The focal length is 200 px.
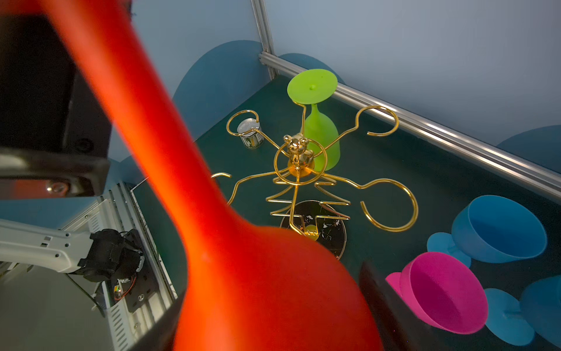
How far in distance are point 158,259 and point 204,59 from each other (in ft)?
1.96

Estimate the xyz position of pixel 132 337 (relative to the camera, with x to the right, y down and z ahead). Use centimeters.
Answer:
(-32.8, 36.2, 43.2)

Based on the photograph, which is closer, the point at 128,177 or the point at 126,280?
the point at 126,280

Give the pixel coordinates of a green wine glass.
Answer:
(321, 134)

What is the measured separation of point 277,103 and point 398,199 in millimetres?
509

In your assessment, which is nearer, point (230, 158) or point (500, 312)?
point (500, 312)

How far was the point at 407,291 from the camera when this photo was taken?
0.27 m

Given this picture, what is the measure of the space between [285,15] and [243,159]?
47.0 centimetres

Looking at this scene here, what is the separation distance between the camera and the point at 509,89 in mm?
375

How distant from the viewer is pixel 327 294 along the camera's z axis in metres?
0.06

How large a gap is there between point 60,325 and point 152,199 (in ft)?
1.04

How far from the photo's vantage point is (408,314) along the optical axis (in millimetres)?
61

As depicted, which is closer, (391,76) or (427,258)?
(427,258)

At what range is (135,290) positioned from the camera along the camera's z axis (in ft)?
1.57

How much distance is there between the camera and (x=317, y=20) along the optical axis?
58.4cm

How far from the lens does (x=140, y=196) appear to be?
0.65 metres

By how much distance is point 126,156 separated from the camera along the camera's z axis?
677mm

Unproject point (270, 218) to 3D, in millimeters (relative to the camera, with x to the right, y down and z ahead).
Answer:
(-30, 142, 521)
